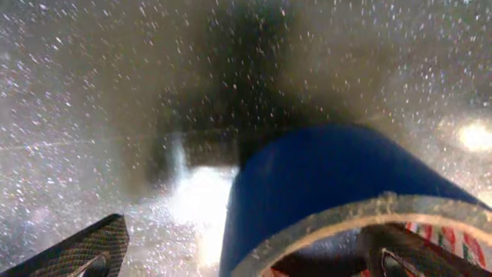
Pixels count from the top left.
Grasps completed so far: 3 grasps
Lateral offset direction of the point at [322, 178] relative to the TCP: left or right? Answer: right
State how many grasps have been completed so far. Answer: 3 grasps
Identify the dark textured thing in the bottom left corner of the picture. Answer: It appears to be a fingertip of the gripper.
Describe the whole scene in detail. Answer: A rounded blue object with a pale, rough-looking rim sits on a dark, speckled, glossy surface that reflects bright lights. Red, white and dark patterned material shows inside or beneath the rim. Dark textured gripper fingertips reach in from the bottom of the picture.
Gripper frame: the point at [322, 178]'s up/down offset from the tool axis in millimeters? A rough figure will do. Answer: up 34
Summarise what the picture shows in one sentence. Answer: A close-up shows a gripper at a curved blue object with a pale rim on a shiny speckled surface.
